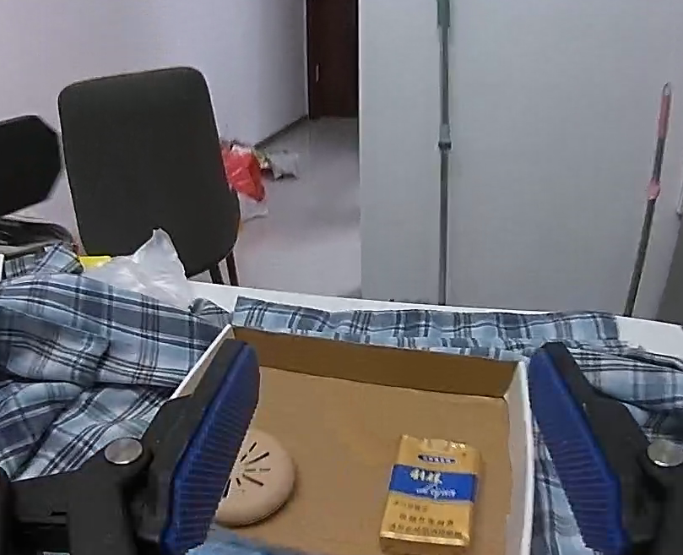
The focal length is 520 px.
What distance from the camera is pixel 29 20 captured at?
151.1cm

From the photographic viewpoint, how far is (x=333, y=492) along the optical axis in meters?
0.33

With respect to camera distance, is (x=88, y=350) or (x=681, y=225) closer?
(x=88, y=350)

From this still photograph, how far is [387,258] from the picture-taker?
5.277 ft

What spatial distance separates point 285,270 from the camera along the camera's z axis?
7.060 feet

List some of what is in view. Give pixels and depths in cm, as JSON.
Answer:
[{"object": "gold-and-blue pack", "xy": [427, 496], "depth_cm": 30.0}, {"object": "shallow cardboard box", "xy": [523, 449], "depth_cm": 30.8}, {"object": "black chair", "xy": [147, 166], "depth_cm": 106.1}]

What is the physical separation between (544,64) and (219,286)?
1.06 m

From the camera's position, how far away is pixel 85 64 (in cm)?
187.1

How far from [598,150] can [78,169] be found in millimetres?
1292

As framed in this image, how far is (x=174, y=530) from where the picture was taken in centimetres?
7.1

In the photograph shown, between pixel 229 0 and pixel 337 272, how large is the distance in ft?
6.24

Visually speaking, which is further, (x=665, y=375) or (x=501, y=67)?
(x=501, y=67)

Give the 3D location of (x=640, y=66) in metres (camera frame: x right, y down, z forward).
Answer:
(0.767, -0.529, 1.093)

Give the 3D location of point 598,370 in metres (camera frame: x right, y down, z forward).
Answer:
(0.204, 0.080, 0.378)

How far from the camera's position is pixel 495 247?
4.819 feet

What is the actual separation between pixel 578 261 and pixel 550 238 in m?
0.12

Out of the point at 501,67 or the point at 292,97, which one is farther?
the point at 292,97

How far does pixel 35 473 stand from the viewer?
321 mm
